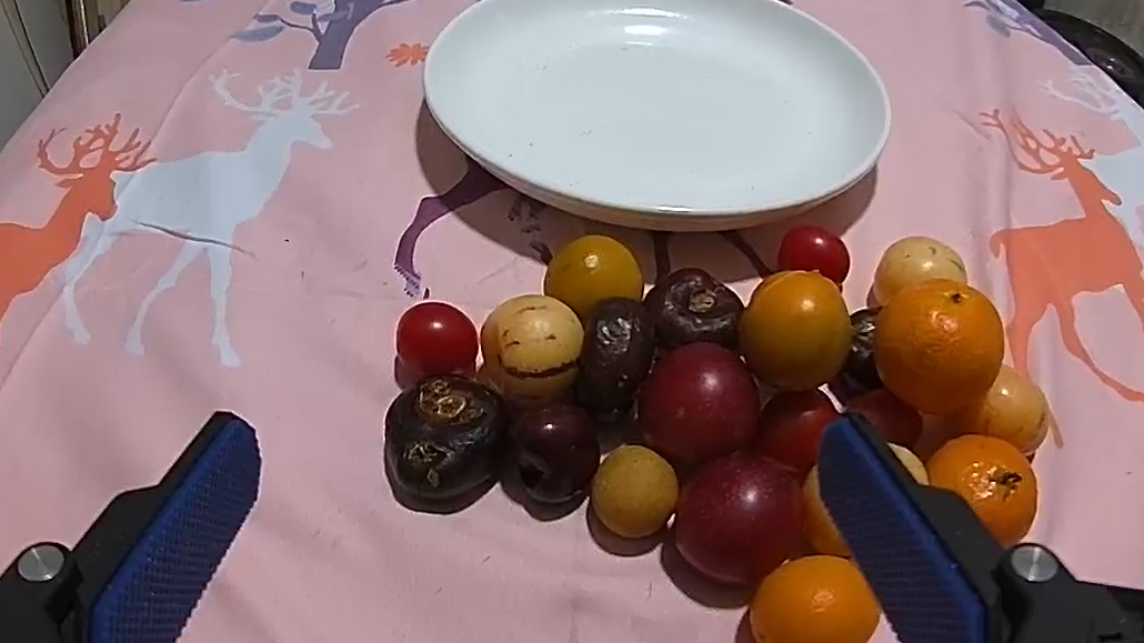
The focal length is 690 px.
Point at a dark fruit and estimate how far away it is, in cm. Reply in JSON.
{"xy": [444, 428], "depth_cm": 21.2}
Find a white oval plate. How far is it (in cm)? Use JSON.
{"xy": [630, 97], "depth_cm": 38.7}
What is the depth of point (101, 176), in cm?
34.4
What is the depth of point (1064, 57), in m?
0.444
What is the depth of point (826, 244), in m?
0.268
